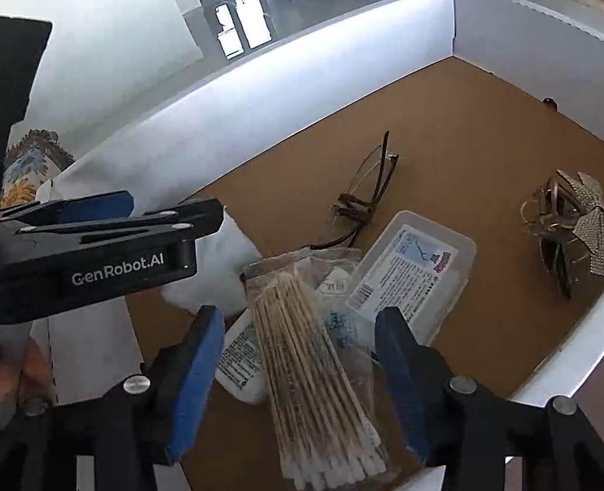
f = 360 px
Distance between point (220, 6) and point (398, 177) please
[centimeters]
approx. 327.1 centimeters
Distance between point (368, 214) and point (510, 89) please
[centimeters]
approx. 21.6 centimeters
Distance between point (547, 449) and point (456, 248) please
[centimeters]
approx. 14.5 centimeters
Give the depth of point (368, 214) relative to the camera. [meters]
approx. 0.253 meters
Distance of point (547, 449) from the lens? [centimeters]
approx. 5.4 centimeters
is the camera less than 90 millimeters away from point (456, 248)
no
